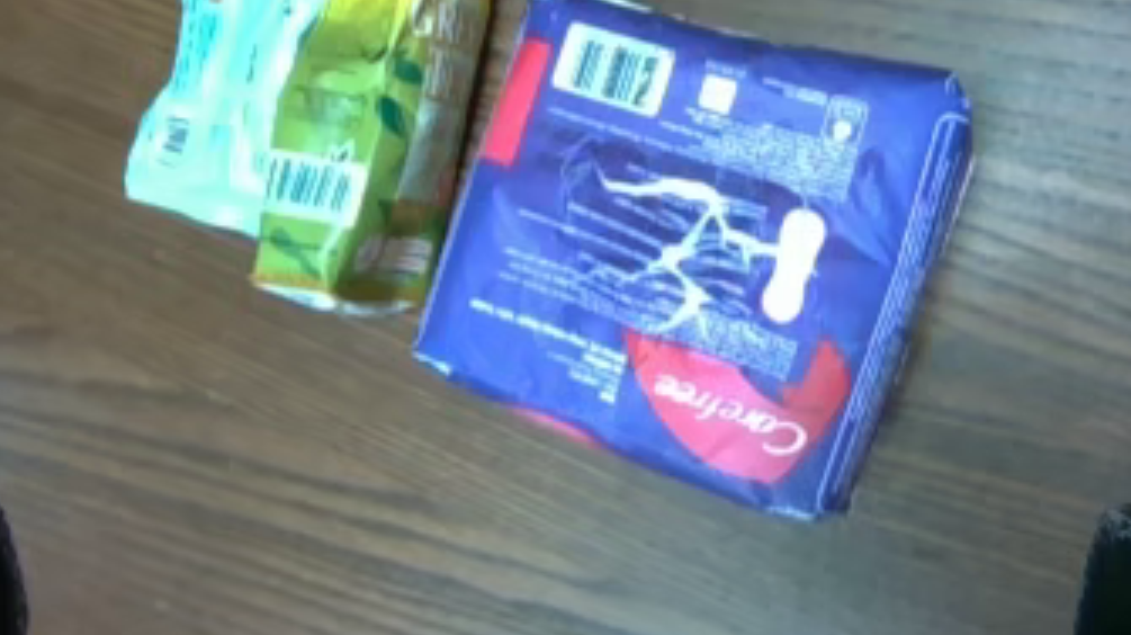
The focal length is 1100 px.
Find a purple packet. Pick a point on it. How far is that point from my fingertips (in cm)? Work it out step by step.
Where the fingertips would meet: pixel (540, 562), depth ≈ 9.5 cm
Purple packet: pixel (714, 184), depth ≈ 29.0 cm
Ahead = object depth - fingertip depth = 29.0 - 9.5 = 19.5 cm
Right of the fingertips ≈ 4.5 cm
Down from the fingertips ≈ -2.8 cm
Total distance = √(ahead² + right² + down²) = √(19.5² + 4.5² + (-2.8)²) = 20.2 cm
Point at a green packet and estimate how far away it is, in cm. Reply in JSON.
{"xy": [302, 126], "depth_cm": 34.6}
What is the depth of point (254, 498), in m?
0.405
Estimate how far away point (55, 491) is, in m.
0.441
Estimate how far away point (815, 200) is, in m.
0.282
